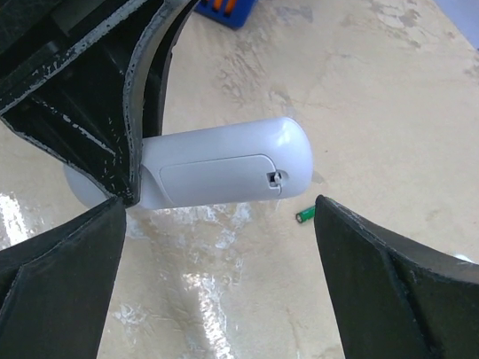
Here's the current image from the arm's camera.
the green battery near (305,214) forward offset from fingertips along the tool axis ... 9 cm.
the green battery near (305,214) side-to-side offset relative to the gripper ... Right by 8 cm.
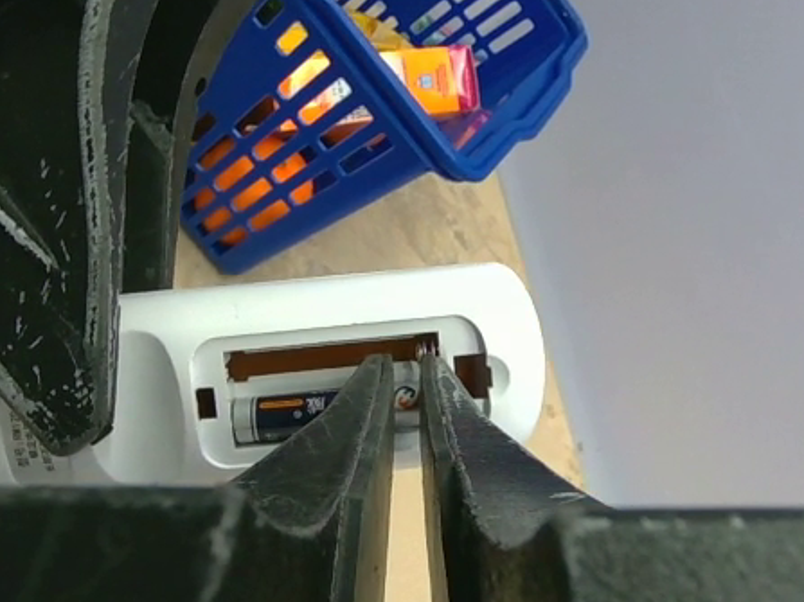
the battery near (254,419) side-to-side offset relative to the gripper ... Left by 3 cm.
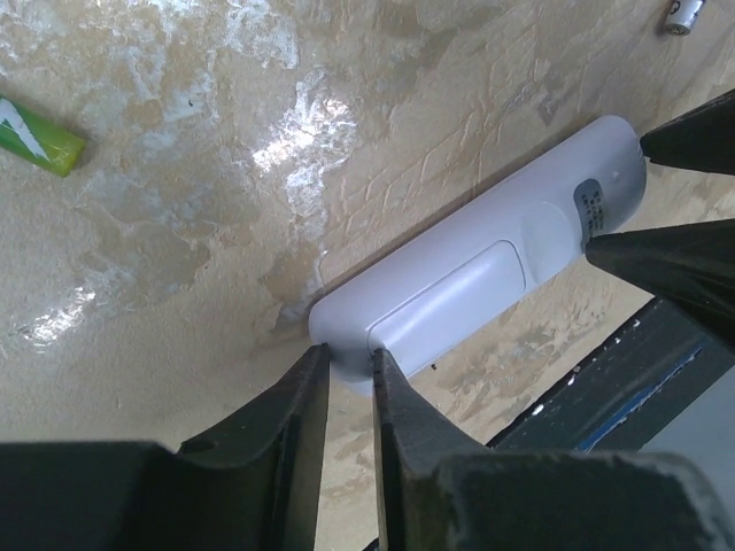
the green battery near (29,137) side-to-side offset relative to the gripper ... Left by 7 cm.
